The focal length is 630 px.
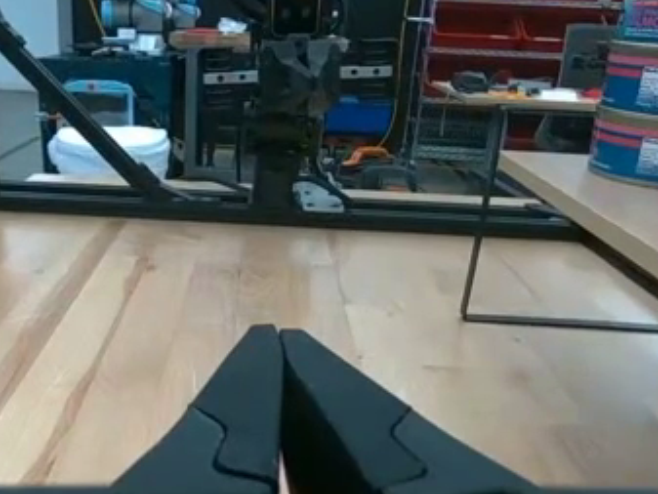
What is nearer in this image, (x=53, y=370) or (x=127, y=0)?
(x=53, y=370)

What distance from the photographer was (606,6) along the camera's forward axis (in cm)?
398.0

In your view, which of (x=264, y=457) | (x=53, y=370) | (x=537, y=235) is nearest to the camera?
(x=264, y=457)

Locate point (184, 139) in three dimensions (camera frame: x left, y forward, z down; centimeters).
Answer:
(68.6, 290.9, -50.7)

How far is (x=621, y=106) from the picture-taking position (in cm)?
43.7

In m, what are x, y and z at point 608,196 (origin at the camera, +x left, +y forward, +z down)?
(-0.163, 0.406, -0.030)

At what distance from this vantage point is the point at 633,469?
401mm

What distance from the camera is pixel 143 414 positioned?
38.4cm

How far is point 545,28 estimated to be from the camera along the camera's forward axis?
4.004m

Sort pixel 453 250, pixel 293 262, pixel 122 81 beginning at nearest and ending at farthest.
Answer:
pixel 293 262 → pixel 453 250 → pixel 122 81

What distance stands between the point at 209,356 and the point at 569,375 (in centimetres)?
26.5

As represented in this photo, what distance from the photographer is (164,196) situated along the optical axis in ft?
2.477

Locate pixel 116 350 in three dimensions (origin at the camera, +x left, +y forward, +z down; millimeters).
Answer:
(159, 452, 78)

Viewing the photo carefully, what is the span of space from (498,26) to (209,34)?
2009 millimetres

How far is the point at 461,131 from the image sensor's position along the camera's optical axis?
393.8 centimetres

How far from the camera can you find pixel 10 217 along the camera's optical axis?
0.701m

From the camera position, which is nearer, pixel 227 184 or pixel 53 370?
pixel 53 370

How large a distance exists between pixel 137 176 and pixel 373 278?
0.313m

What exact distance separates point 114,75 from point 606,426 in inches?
107.70

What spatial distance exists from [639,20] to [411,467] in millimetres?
433

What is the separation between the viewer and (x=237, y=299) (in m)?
0.561

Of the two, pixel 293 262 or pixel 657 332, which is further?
pixel 293 262

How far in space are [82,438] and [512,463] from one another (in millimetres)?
254
